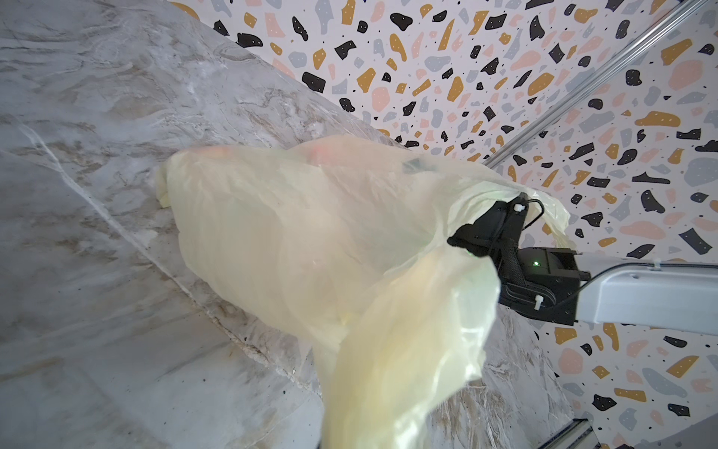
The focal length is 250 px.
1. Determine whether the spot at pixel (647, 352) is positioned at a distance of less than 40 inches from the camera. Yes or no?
Yes.
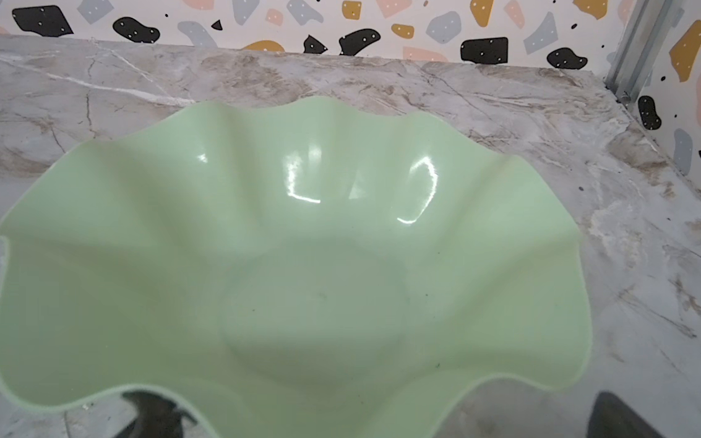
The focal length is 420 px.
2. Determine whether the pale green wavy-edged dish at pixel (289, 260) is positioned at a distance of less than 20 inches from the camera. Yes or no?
Yes.
